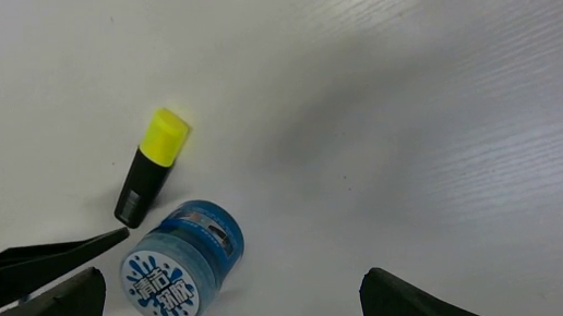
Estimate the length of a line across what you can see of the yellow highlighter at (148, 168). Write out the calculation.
Real size ≈ 2.7 cm
Edges: (133, 161), (166, 177)
Size in the image = √((166 - 133)² + (177 - 161)²) = 37 px
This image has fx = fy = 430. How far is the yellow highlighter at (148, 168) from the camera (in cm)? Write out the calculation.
Depth = focal length × real size / size in the image = 430 × 2.7 / 37 = 31.4 cm
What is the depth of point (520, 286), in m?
0.261
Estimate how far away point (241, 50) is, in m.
0.261
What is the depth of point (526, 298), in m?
0.264
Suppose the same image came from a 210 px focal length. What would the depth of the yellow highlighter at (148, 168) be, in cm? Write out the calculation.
Depth = focal length × real size / size in the image = 210 × 2.7 / 37 = 15.3 cm
